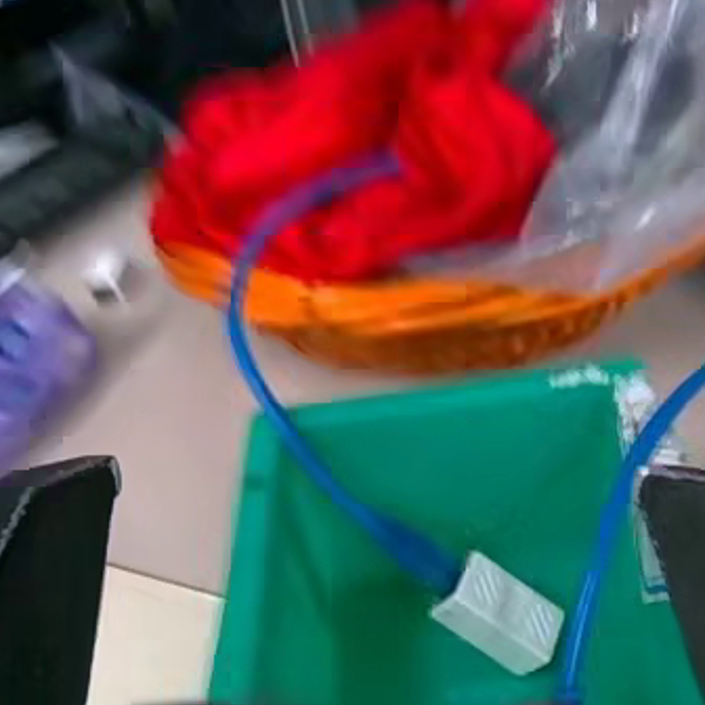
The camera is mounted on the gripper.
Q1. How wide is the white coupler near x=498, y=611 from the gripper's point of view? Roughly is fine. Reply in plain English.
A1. I'd say 23 mm.

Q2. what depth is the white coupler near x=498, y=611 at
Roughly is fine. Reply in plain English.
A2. Roughly 234 mm.

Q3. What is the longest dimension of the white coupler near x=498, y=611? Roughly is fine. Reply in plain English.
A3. About 33 mm.

